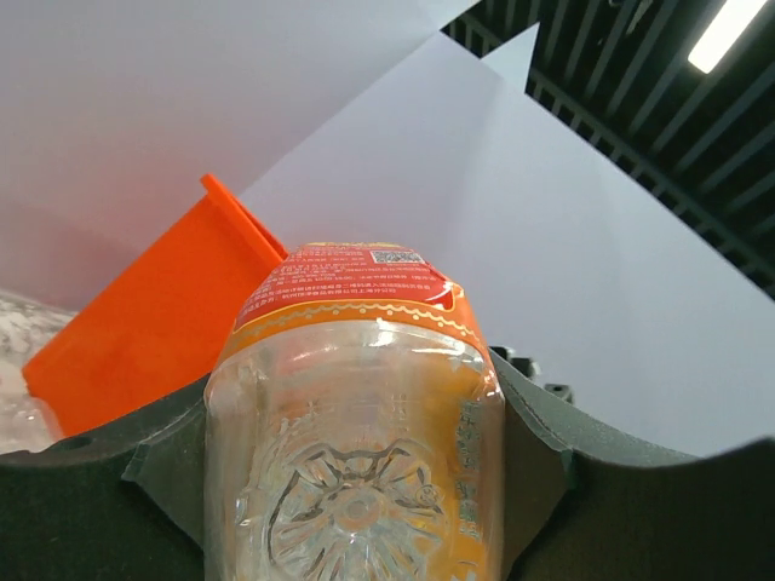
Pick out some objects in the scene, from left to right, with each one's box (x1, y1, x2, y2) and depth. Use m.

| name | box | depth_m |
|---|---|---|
| orange plastic bin | [23, 176, 286, 436] | 0.622 |
| ceiling light | [688, 0, 768, 74] | 1.593 |

